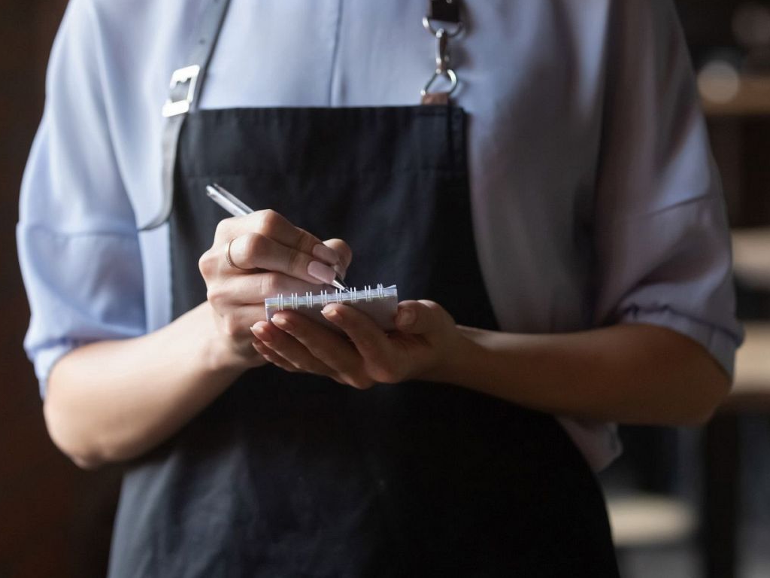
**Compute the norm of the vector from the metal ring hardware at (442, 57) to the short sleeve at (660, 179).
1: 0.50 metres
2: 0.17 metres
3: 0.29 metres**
2

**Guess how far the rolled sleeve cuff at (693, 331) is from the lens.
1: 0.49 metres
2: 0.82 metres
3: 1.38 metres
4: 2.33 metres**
3

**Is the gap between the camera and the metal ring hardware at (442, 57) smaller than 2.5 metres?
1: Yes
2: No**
1

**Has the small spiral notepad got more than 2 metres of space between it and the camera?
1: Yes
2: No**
2

